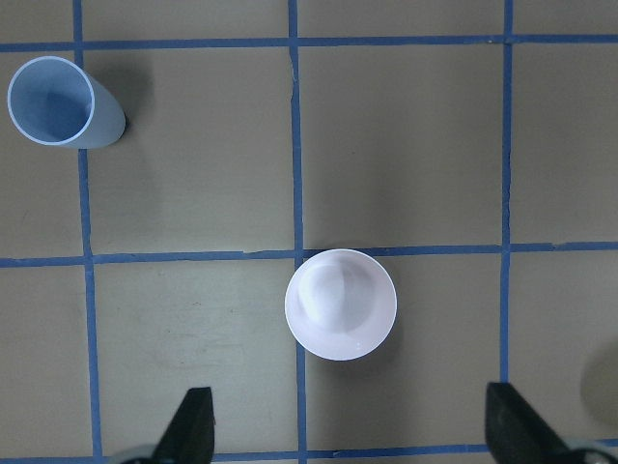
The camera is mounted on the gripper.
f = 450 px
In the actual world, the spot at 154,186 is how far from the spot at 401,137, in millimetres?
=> 285
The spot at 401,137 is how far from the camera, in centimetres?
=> 51.0
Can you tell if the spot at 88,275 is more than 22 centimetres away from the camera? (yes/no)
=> yes
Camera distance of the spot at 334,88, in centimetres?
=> 50.6
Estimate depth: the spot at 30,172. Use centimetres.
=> 50.7
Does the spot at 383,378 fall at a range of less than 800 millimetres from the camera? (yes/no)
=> yes
